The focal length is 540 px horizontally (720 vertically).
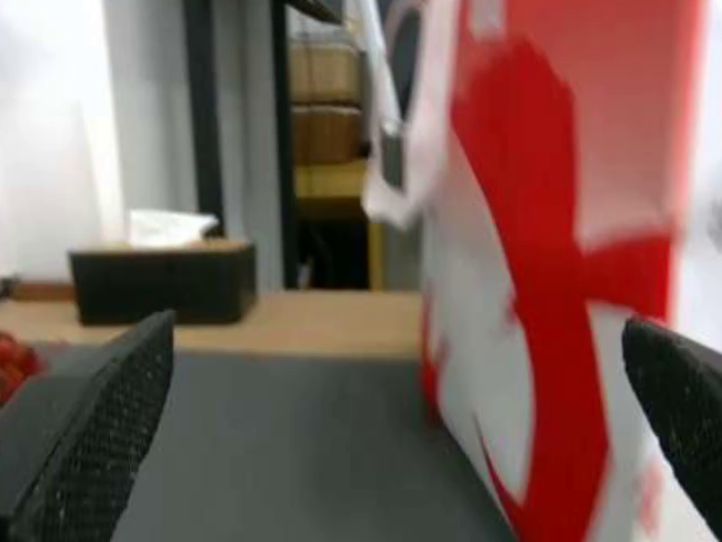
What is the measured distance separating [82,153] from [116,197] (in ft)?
0.222

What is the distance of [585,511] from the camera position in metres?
0.240

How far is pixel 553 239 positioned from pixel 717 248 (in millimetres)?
65

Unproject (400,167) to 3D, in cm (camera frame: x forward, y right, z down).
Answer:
(34.2, 2.4, -4.9)

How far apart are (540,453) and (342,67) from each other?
216.8cm

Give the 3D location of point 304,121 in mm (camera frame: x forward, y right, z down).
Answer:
(2290, -240, -471)

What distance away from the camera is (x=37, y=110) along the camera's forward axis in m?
0.850

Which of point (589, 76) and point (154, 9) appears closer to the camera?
point (589, 76)

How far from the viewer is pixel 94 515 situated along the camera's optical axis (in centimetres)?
8.3

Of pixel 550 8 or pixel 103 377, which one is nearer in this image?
pixel 103 377

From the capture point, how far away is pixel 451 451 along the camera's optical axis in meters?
0.408

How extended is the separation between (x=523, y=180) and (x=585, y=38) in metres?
0.057

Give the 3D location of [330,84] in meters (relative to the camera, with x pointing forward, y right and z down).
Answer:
(2.302, -0.133, -0.589)

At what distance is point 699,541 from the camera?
8.65 inches

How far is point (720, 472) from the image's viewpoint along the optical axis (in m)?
0.089

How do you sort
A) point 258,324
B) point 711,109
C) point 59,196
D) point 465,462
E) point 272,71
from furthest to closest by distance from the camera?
point 272,71 → point 59,196 → point 258,324 → point 465,462 → point 711,109

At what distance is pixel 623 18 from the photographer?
20.8 cm

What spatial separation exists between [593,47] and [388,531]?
0.761 feet

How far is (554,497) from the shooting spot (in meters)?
0.262

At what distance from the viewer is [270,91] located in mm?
1425

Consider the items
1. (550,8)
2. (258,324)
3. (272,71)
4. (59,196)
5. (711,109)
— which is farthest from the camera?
(272,71)

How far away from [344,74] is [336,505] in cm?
210.3

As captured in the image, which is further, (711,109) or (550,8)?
(550,8)
